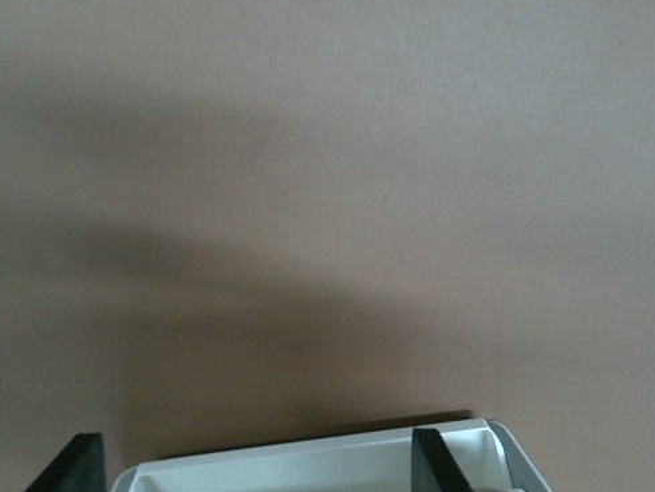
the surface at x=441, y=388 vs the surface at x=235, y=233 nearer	the surface at x=235, y=233
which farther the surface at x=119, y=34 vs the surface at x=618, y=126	the surface at x=618, y=126
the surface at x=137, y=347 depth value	33.9 centimetres
